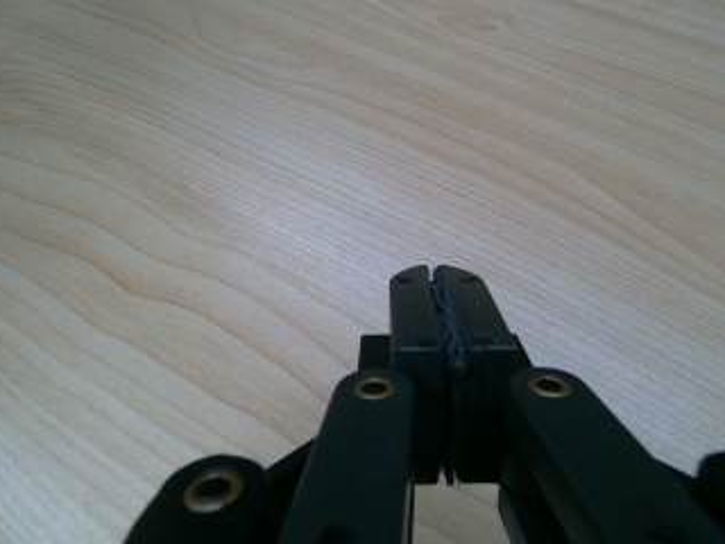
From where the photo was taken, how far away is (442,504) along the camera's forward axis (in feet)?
0.423

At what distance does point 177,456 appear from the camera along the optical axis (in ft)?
0.471

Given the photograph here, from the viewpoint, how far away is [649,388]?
0.140 metres

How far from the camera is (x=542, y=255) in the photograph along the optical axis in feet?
0.544

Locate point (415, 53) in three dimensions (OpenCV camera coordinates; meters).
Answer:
(0.025, -0.101, 0.225)

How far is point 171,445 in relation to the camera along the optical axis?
0.145 m

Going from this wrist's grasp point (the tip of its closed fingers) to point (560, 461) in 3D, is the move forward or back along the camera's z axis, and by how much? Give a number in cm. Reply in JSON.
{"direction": "back", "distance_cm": 5.6}

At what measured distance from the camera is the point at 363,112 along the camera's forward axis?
8.21 inches

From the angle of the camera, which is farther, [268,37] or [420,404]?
[268,37]

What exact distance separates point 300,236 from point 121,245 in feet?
0.216

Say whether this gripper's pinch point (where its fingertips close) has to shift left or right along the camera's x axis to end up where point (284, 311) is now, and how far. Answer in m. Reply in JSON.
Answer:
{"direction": "left", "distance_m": 0.041}

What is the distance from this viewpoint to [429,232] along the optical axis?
0.175 m

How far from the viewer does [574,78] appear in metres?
0.208

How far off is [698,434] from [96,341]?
18.6 centimetres

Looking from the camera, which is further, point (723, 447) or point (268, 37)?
point (268, 37)

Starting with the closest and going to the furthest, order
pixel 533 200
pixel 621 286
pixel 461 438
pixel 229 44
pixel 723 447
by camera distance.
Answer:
pixel 461 438 → pixel 723 447 → pixel 621 286 → pixel 533 200 → pixel 229 44

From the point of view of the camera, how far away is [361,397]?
0.229 feet

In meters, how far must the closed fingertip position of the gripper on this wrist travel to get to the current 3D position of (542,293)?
0.065

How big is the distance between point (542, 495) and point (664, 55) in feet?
0.729

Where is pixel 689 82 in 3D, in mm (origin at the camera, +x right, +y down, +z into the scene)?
(140, -81, 201)

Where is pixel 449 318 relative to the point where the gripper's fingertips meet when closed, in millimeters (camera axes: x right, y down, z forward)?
(0, 0, -23)

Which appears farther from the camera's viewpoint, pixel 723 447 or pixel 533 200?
pixel 533 200

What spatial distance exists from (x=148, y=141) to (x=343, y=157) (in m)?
0.083

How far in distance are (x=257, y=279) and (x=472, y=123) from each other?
0.107m

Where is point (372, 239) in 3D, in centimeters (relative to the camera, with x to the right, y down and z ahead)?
(0.4, -1.2, 17.5)

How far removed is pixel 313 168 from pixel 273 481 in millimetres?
148

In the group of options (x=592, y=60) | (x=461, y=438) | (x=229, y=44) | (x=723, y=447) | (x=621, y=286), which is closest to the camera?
(x=461, y=438)
